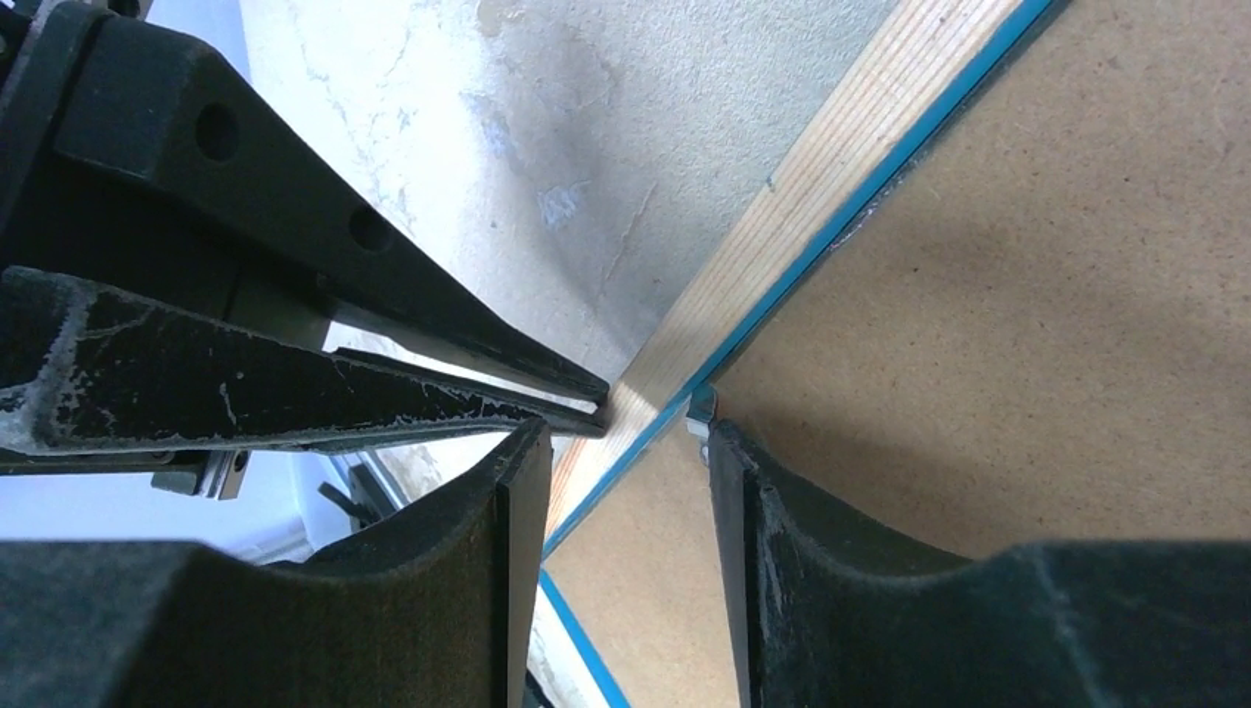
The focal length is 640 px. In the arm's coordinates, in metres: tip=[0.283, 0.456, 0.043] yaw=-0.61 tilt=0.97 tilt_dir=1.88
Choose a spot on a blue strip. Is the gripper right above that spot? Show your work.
Blue strip: pixel (884, 173)
Where the gripper would land: (666, 415)
Gap right in the picture ≈ 0.048 m
Gap up in the picture ≈ 0.060 m
Picture right, in the arm's axes = (cos(yaw), sin(yaw)) = (cos(-0.61), sin(-0.61)) = (0.820, -0.573)
Picture up, in the arm's axes = (-sin(yaw), cos(yaw)) = (0.573, 0.820)
Move = gap right · picture right + gap up · picture up = 0.048 · (0.820, -0.573) + 0.060 · (0.573, 0.820) = (0.074, 0.022) m
New position = tip + move = (0.283, 0.456) + (0.074, 0.022) = (0.357, 0.478) m
Distance to move = √(0.074² + 0.022²) = 0.077 m
Lined up (within 0.02 m)? 0.077 ≥ 0.02, so no
